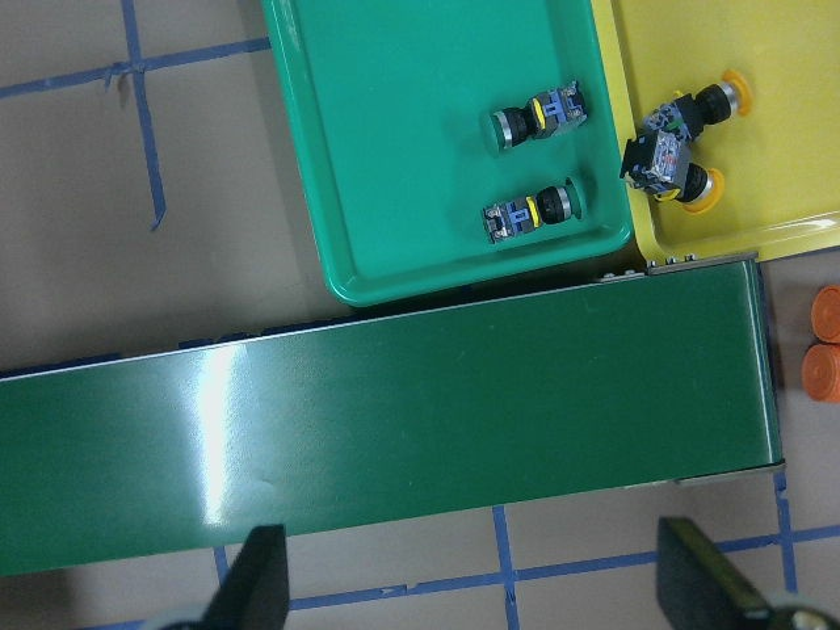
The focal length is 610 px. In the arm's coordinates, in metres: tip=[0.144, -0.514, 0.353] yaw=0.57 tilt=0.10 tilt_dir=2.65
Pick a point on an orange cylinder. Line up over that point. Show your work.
Orange cylinder: at (815, 381)
Spot straight below the gripper: (460, 392)
Error right in the picture ≈ 0.288 m
Error up in the picture ≈ -0.001 m
Picture right, in the arm's axes = (cos(yaw), sin(yaw)) = (cos(0.57), sin(0.57)) = (0.842, 0.540)
Picture up, in the arm's axes = (-sin(yaw), cos(yaw)) = (-0.540, 0.842)
Move = error right × picture right + error up × picture up = 0.288 × (0.842, 0.540) + (-0.001) × (-0.540, 0.842) = (0.243, 0.155) m
New position = tip + move = (0.144, -0.514) + (0.243, 0.155) = (0.387, -0.359) m
Length of the move = √(0.243² + 0.155²) = 0.288 m
Lined up already (within 0.02 m)? 0.288 ≥ 0.02, so no
